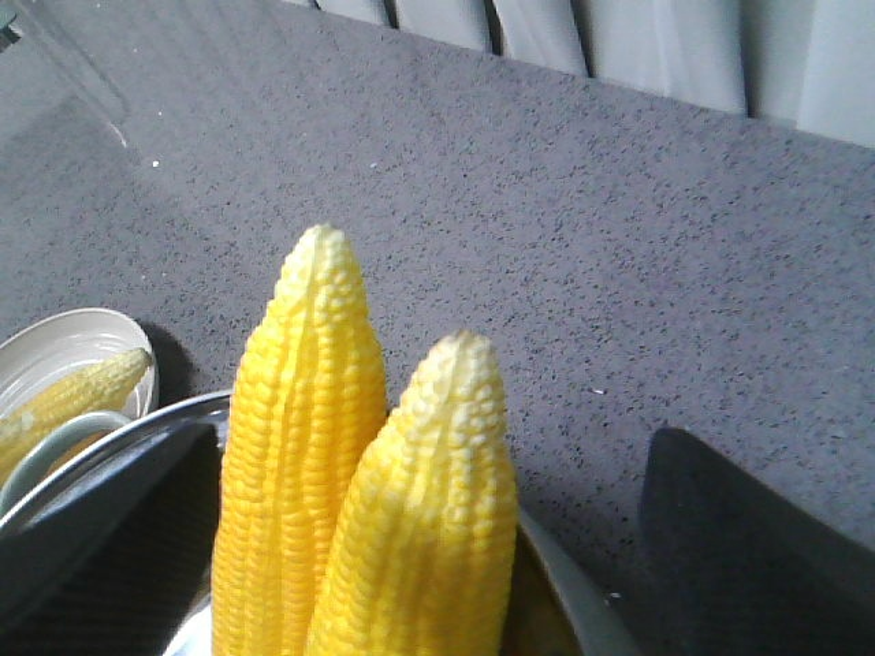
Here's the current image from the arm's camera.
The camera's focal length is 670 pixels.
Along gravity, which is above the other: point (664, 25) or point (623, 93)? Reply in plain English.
Point (664, 25) is higher.
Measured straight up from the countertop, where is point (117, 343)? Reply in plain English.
It's 1.6 cm up.
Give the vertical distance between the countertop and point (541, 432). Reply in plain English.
Its height is 0.0 cm.
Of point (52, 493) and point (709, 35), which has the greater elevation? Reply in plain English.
It's point (52, 493).
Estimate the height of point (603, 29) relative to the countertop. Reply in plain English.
It's 3.4 cm up.
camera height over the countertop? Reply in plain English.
The camera is at 30.6 cm.
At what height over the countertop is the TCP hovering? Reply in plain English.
The drop is 19.9 cm.
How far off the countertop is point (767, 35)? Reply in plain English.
Its height is 5.6 cm.
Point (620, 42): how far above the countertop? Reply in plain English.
It's 2.7 cm up.
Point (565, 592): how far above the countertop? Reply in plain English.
Its height is 13.3 cm.
